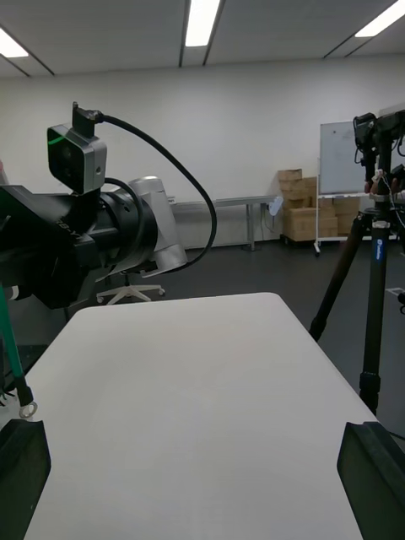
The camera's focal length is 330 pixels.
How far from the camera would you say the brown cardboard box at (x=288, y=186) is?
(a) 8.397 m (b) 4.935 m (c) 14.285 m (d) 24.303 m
b
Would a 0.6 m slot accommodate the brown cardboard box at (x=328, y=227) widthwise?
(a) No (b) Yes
b
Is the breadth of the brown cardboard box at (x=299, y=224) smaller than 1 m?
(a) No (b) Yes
b
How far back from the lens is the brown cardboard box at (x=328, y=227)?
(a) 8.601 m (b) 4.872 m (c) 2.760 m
b
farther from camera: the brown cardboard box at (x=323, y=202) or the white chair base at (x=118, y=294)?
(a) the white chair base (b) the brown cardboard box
b
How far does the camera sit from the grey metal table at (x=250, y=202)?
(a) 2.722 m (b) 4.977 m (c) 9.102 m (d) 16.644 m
b
